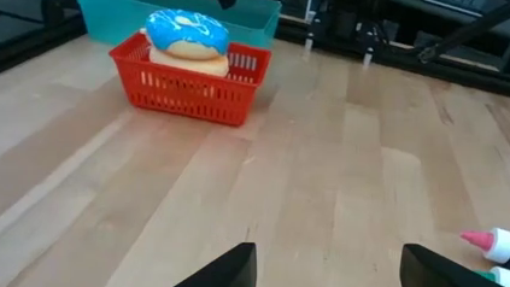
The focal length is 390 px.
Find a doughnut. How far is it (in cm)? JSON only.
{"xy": [185, 33], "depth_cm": 37.6}
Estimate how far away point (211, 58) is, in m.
0.398
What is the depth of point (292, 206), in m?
0.346
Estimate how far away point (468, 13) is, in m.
0.873
